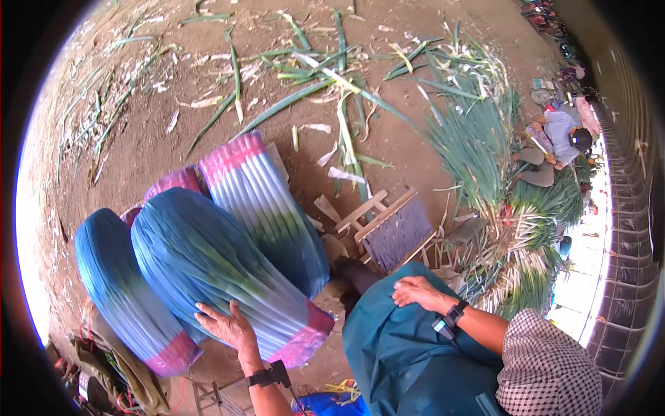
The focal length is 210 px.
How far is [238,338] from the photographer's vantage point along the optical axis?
373mm

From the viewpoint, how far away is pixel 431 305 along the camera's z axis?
1.496 ft

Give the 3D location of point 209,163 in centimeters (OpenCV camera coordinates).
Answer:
(-47.7, -18.4, 64.4)

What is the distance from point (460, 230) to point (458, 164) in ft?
1.378

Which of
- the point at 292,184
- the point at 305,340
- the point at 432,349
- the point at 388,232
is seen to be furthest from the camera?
the point at 292,184

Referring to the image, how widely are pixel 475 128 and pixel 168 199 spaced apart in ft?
5.106

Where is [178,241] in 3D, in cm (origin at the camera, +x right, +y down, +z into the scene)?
(-35.5, 5.8, 35.9)

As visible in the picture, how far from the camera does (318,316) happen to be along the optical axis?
2.046 ft

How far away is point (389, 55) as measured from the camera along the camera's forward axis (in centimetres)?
101.6

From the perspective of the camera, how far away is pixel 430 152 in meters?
1.141

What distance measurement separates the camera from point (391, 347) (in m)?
0.444

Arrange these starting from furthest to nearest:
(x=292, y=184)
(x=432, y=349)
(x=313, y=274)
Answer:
(x=292, y=184), (x=313, y=274), (x=432, y=349)

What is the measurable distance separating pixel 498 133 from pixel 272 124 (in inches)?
56.46

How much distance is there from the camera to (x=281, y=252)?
2.250ft

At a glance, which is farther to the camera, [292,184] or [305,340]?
[292,184]

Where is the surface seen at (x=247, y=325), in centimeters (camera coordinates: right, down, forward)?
(-21.9, 25.4, 40.7)

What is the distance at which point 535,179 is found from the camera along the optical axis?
1.299m

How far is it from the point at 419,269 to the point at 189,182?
0.863 meters

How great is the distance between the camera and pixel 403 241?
84.2 centimetres

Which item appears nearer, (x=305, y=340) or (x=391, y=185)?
(x=305, y=340)

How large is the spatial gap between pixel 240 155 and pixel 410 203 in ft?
2.237

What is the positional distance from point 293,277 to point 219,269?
333mm
